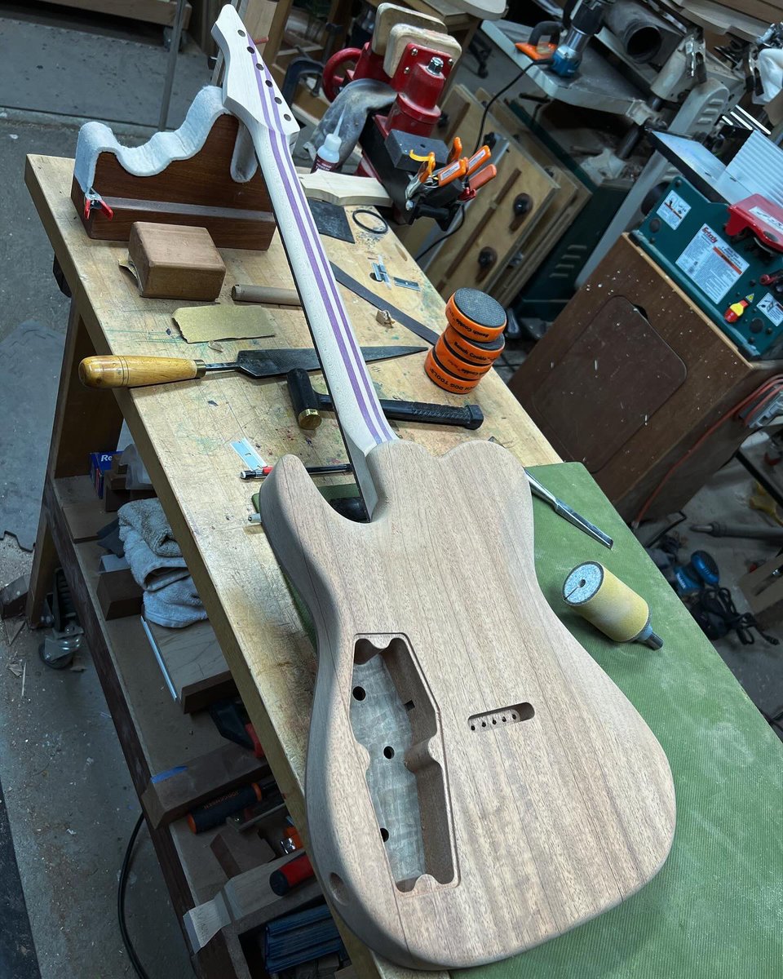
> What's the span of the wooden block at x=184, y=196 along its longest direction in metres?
0.25 m
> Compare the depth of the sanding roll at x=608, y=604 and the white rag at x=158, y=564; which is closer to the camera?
The sanding roll
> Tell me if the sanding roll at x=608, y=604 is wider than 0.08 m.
No
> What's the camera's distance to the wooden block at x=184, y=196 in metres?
1.36 m
